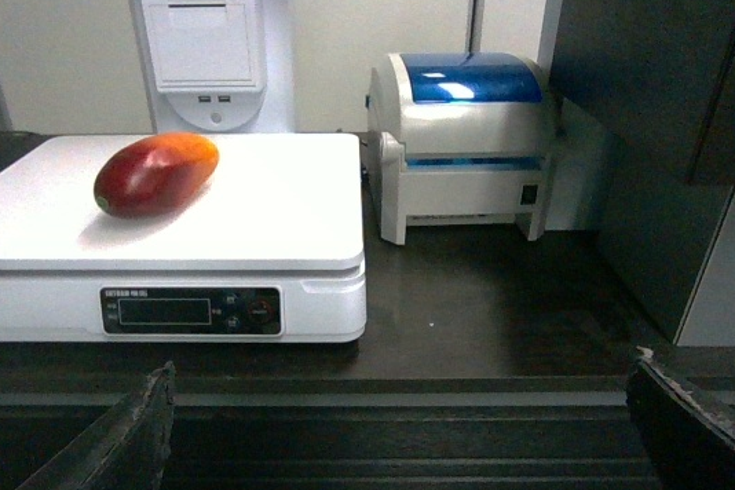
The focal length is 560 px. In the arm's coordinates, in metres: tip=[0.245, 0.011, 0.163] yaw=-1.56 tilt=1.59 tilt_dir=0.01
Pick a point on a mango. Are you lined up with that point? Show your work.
Mango: at (156, 174)
Where the gripper would land if it went straight down: below the image
Gap right in the image ≈ -0.156 m
Gap up in the image ≈ 0.317 m
Image right, in the arm's axes = (cos(yaw), sin(yaw)) = (cos(-1.56), sin(-1.56)) = (0.011, -1.000)
Image up, in the arm's axes = (-sin(yaw), cos(yaw)) = (1.000, 0.011)
Move = gap right × image right + gap up × image up = -0.156 × (0.011, -1.000) + 0.317 × (1.000, 0.011) = (0.315, 0.159) m
New position = tip + move = (0.245, 0.011) + (0.315, 0.159) = (0.560, 0.170) m
Length of the move = √(0.315² + 0.159²) = 0.353 m
Lined up (within 0.02 m)? 0.353 ≥ 0.02, so no
